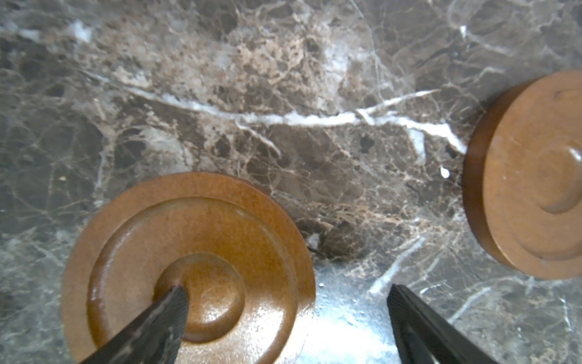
The lateral offset of the brown wooden disc coaster at (132, 239) from the gripper fingertips is seven centimetres left.
